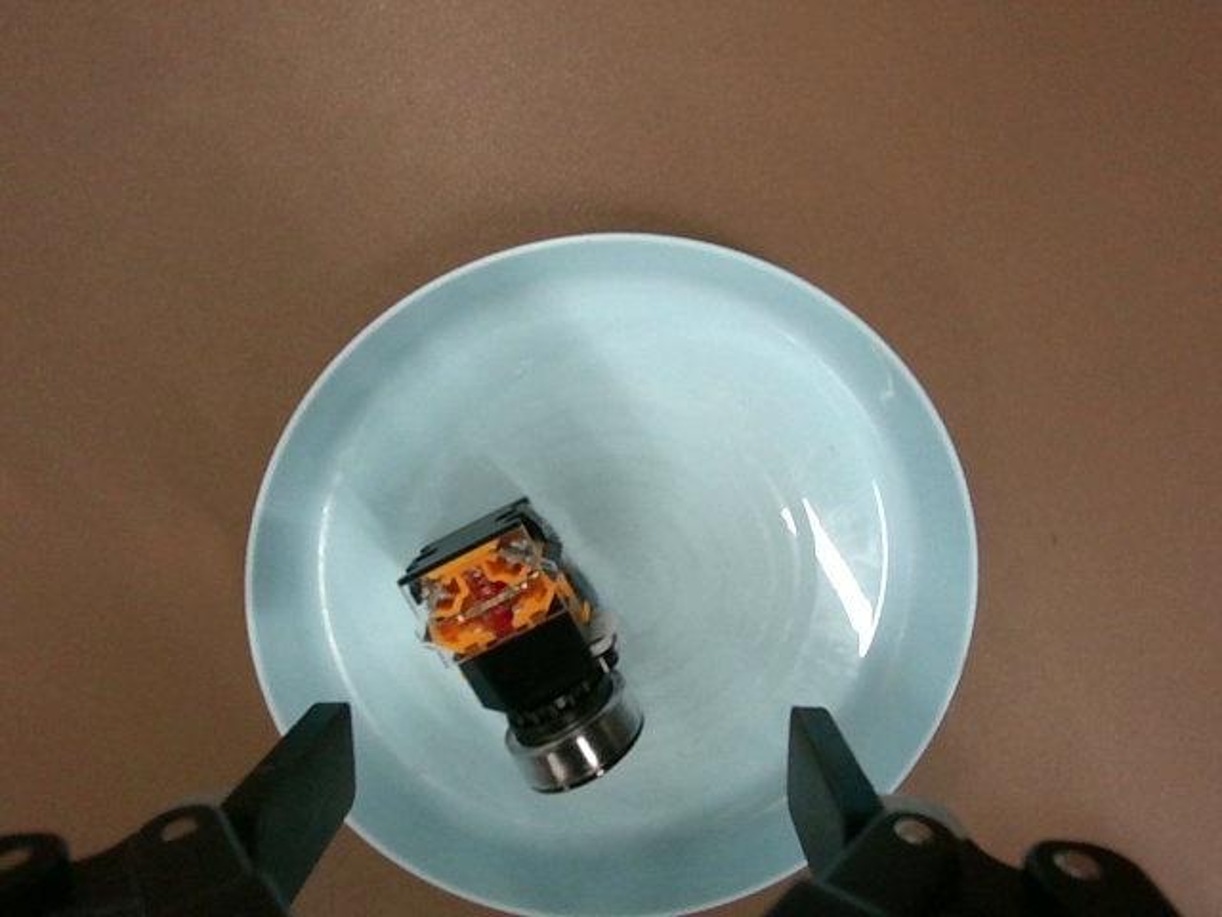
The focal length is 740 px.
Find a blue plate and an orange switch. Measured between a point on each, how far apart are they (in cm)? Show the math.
Blue plate: pixel (632, 342), depth ≈ 19.0 cm
Orange switch: pixel (518, 640), depth ≈ 17.7 cm
Offset in the image plane ≈ 7.8 cm
Depth offset = 19.0 − 17.7 = 1.3 cm
Total distance = √(offset in the image plane² + depth offset²) = √(7.8² + 1.3²) = 7.9 cm
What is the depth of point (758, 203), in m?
0.19
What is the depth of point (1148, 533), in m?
0.21
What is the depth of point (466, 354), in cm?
18.6
